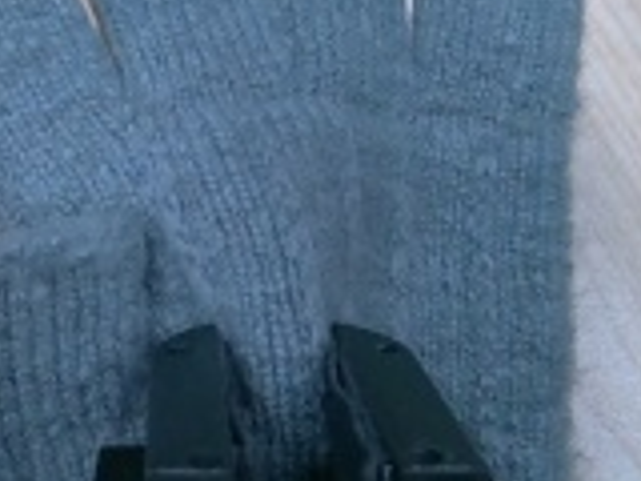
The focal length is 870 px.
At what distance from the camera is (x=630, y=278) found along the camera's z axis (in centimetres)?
17.3

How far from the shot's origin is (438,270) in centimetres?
15.8

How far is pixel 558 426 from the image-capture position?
6.12 inches

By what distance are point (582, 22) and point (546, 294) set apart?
5.7 cm

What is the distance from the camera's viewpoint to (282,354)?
118 mm

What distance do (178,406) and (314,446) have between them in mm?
31

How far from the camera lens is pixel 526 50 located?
176 mm

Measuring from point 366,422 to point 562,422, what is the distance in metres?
0.08

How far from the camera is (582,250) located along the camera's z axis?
174 millimetres

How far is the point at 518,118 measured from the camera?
0.17 m

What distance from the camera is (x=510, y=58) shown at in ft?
0.57

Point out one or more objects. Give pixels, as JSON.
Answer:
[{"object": "grey knitted fingerless glove", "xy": [254, 158]}]

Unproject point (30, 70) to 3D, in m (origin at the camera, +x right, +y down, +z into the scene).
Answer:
(-0.054, -0.031, 0.159)

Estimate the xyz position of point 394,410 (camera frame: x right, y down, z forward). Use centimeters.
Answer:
(0.7, 1.7, 8.7)
